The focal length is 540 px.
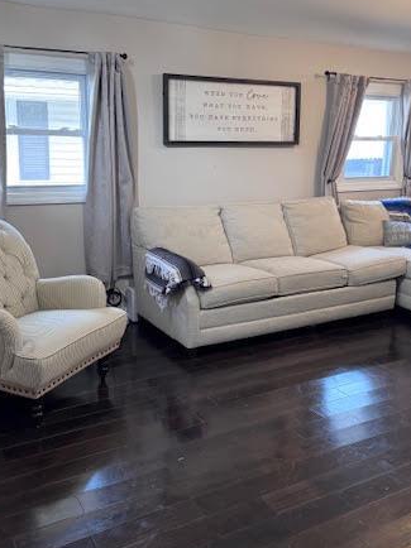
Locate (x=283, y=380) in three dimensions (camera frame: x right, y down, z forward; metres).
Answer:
(0.47, 0.64, 3.23)

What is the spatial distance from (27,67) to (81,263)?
1.43 metres

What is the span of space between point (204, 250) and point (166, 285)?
66cm

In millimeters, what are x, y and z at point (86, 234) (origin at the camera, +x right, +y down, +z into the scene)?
(-887, -300, 4048)

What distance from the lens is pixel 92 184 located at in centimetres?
396

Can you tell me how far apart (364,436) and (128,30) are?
3201mm

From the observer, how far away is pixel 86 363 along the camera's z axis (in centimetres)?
294

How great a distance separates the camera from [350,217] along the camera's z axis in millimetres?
4814

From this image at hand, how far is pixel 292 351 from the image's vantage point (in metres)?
3.67

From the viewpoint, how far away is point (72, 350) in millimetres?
2765

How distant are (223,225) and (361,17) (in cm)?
211

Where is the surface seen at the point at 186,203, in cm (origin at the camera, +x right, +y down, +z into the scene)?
(-16, -59, 445)

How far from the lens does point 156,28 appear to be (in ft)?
13.2

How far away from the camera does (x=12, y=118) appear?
375 cm

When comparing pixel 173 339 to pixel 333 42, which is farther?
pixel 333 42

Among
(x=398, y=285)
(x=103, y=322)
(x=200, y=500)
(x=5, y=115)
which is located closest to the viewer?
(x=200, y=500)

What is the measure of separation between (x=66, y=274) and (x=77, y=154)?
2.94ft

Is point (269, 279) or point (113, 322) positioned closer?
point (113, 322)

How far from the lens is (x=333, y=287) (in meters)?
4.00

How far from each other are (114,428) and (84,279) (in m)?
0.99

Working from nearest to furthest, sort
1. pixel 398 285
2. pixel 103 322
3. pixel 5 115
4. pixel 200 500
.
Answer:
pixel 200 500, pixel 103 322, pixel 5 115, pixel 398 285

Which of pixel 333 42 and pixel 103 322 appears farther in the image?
pixel 333 42

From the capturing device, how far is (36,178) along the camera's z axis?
3.91m
